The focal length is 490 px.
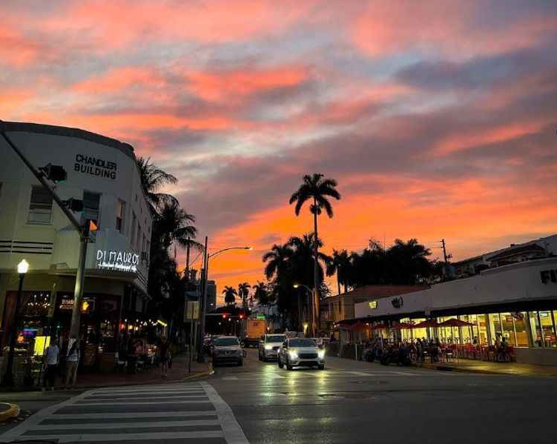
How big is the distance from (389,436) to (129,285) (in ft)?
69.4

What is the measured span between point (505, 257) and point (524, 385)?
124 ft

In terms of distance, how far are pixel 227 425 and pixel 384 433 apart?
296 cm

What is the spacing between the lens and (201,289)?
1646 inches

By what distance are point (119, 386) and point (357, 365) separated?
56.8 feet

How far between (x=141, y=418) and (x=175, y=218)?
136 feet

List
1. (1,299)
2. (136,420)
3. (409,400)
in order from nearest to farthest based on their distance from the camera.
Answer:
(136,420), (409,400), (1,299)

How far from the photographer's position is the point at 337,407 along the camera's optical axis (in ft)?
37.5

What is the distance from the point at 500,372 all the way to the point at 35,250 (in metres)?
22.9

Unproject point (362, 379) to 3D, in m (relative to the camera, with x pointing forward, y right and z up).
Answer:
(19.18, 3.30, -6.22)

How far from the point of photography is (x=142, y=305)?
38021mm

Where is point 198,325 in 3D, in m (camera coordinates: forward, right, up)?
(42.22, -6.93, -8.92)

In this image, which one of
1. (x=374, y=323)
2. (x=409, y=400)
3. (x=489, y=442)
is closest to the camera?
(x=489, y=442)

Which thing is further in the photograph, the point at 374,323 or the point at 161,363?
the point at 374,323

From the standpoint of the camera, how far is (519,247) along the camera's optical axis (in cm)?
5271

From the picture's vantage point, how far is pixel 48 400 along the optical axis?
13.9m

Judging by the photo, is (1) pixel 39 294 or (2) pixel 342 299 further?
(2) pixel 342 299

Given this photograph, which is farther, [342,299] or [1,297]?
[342,299]

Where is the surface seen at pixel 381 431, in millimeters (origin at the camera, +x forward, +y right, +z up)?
(8671, 1836, -3725)

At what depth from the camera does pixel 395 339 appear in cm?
4760

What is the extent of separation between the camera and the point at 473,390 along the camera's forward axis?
14.9 meters

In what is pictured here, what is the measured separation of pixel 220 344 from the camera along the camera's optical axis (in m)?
34.3

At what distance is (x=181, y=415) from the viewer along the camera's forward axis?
10.7 meters
